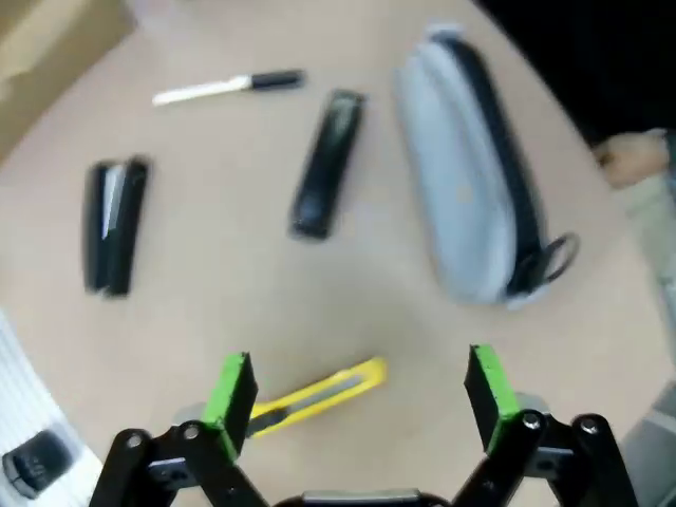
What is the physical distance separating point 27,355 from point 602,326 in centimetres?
60.3

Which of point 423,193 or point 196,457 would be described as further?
point 423,193

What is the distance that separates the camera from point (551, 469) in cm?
8.4

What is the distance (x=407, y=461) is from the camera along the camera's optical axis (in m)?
0.32

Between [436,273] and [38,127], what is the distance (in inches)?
17.40

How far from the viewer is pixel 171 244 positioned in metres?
0.32

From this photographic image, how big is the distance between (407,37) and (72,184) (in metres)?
0.36

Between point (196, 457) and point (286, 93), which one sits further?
point (286, 93)

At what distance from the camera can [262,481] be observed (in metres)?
0.31

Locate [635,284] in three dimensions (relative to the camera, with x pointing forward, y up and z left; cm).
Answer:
(32.8, -2.6, -32.0)

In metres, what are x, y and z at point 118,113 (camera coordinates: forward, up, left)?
(0.316, 0.144, 0.215)

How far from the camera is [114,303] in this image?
0.31 metres

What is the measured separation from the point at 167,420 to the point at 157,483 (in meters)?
0.26

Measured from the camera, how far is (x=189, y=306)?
31.5 cm

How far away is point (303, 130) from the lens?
32.0 centimetres

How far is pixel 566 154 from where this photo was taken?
326 millimetres

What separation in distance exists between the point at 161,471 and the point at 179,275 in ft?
0.82

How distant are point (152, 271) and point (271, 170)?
0.14 m

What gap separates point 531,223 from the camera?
0.762ft

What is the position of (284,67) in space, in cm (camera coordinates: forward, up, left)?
(32.1, 17.8, 4.9)

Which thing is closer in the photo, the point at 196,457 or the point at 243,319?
the point at 196,457
